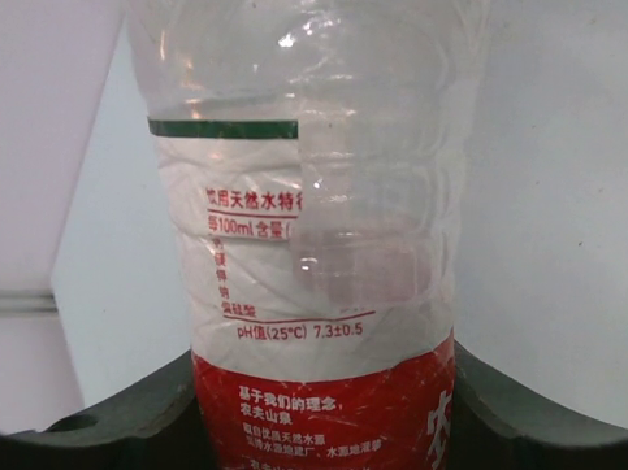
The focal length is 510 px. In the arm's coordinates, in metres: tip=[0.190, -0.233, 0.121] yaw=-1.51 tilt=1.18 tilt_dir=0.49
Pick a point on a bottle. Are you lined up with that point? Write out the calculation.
Bottle: pixel (291, 288)
Spot straight below the gripper: (519, 324)
Offset right in the picture ≈ 0.049 m, after correcting for the viewing angle (in raw pixels, the point is left of the landing spot)
Offset up in the picture ≈ 0.005 m
Picture right, in the arm's axes = (cos(yaw), sin(yaw)) = (cos(-1.51), sin(-1.51)) = (0.061, -0.998)
Picture up, in the arm's axes = (-sin(yaw), cos(yaw)) = (0.998, 0.061)
Move = offset right × picture right + offset up × picture up = 0.049 × (0.061, -0.998) + 0.005 × (0.998, 0.061) = (0.008, -0.049) m
New position = tip + move = (0.190, -0.233) + (0.008, -0.049) = (0.198, -0.282) m
Distance to move = √(0.008² + (-0.049)²) = 0.050 m
Lined up (within 0.02 m)? 0.050 ≥ 0.02, so no
